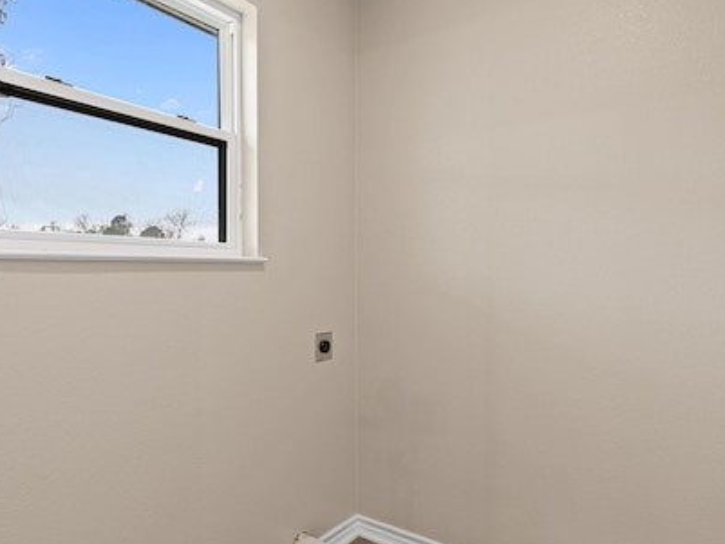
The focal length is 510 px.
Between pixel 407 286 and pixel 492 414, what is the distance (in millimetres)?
602

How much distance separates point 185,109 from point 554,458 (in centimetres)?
179

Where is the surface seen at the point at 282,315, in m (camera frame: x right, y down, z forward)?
(-0.31, 0.17, 1.94)

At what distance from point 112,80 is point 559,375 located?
1782mm

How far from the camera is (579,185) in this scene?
1.90 meters

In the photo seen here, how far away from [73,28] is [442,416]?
1.89 metres

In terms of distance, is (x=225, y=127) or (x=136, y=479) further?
(x=225, y=127)

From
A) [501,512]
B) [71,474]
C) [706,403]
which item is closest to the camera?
[71,474]

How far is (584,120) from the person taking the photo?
1886mm

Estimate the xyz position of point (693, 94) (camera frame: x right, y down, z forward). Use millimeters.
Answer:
(987, -538, 1725)

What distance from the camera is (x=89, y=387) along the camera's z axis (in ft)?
4.22

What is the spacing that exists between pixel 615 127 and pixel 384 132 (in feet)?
2.87

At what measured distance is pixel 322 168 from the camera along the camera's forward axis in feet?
7.06

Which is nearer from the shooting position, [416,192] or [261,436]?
[261,436]

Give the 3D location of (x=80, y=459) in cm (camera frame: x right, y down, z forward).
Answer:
(-75, 50, 127)

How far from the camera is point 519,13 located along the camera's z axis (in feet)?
6.51

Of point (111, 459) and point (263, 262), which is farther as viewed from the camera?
point (263, 262)

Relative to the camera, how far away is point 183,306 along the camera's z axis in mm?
1544

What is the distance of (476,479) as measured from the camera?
2.09 metres

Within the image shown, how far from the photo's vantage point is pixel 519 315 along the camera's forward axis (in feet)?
6.57

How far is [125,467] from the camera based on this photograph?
1377 mm

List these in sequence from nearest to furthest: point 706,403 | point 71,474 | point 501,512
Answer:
point 71,474 → point 706,403 → point 501,512

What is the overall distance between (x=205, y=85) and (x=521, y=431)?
5.61 feet
